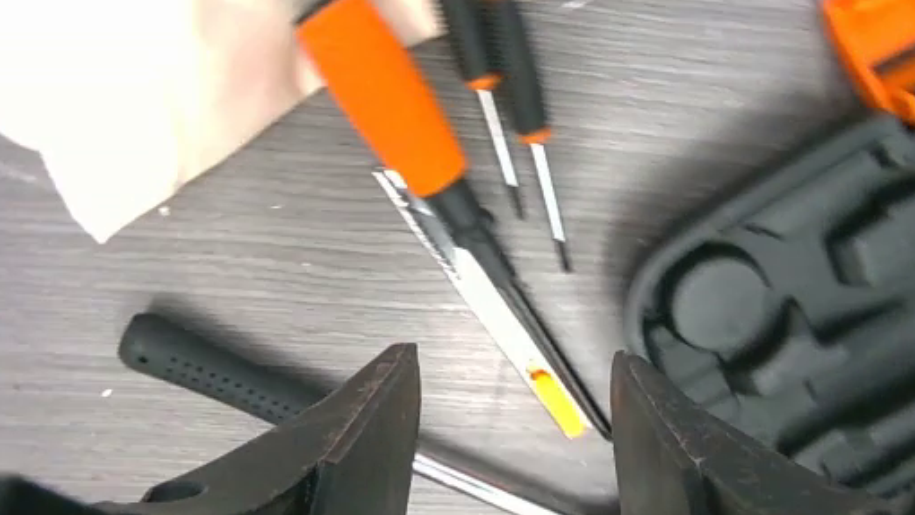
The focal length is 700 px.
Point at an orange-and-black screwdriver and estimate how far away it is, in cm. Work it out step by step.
Location: (372, 78)
Edges: (320, 4), (514, 276)
Size in pixels = sqrt((514 - 320)**2 + (276 - 4)**2) = 334 px
True size ~ 10.7 cm
Distance = focal length * true size / size in pixels = 700 * 10.7 / 334 = 22.4 cm
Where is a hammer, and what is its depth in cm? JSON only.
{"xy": [165, 350], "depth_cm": 23.4}
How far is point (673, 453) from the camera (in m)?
0.091
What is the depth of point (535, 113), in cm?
22.3
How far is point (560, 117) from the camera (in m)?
0.237
